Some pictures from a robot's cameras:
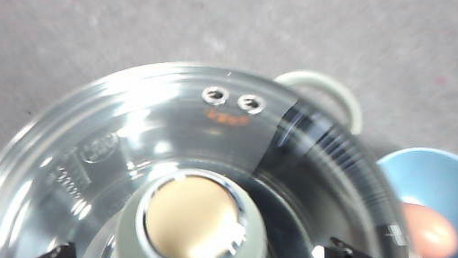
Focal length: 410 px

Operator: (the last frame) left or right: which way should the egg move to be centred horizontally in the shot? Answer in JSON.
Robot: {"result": "left"}
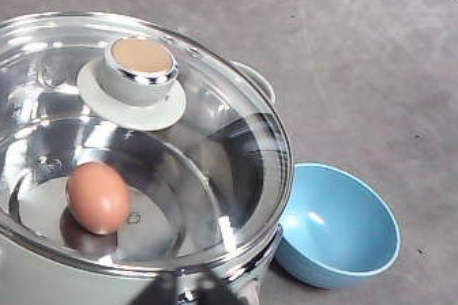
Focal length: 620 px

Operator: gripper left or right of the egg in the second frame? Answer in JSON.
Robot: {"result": "right"}
